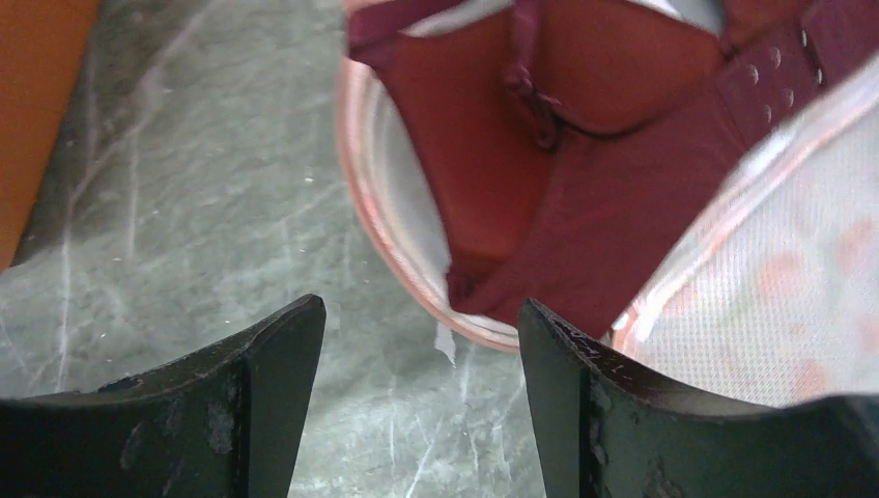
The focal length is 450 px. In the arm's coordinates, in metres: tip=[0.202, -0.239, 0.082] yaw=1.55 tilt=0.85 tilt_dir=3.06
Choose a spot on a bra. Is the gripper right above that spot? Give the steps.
Bra: pixel (539, 176)
Where the gripper would land: (417, 290)
Error right in the picture: about 0.049 m
Error up in the picture: about 0.047 m
Picture right, in the arm's axes = (cos(yaw), sin(yaw)) = (cos(1.55), sin(1.55)) = (0.021, 1.000)
Picture up, in the arm's axes = (-sin(yaw), cos(yaw)) = (-1.000, 0.021)
Move = error right * picture right + error up * picture up = 0.049 * (0.021, 1.000) + 0.047 * (-1.000, 0.021) = (-0.046, 0.050) m
Goal = tip + move = (0.202, -0.239) + (-0.046, 0.050) = (0.156, -0.189) m
Length of the move = sqrt((-0.046)^2 + 0.050^2) = 0.068 m
Lined up (within 0.02 m)? 0.068 >= 0.02, so no
